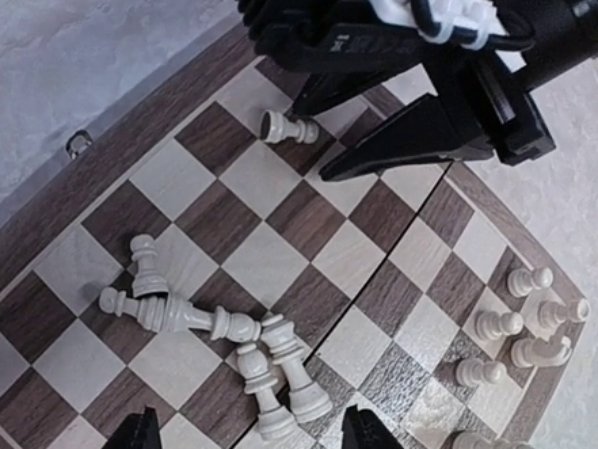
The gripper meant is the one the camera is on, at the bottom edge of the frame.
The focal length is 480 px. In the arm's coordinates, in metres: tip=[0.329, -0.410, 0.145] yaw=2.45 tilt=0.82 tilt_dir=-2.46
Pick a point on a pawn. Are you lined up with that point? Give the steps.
Pawn: at (277, 128)
Where the gripper would land if lowered vertically: (196, 398)
Offset right in the picture ≈ 0.035 m
Offset up in the picture ≈ 0.124 m
Picture right, in the arm's axes = (cos(yaw), sin(yaw)) = (cos(2.45), sin(2.45)) = (-0.770, 0.638)
Picture up, in the arm's axes = (-sin(yaw), cos(yaw)) = (-0.638, -0.770)
Move = offset right · picture right + offset up · picture up = 0.035 · (-0.770, 0.638) + 0.124 · (-0.638, -0.770) = (-0.106, -0.073) m
Goal = tip + move = (0.329, -0.410) + (-0.106, -0.073) = (0.223, -0.483) m
Distance to move = √((-0.106)² + (-0.073)²) = 0.129 m
Lined up (within 0.02 m)? 0.129 ≥ 0.02, so no
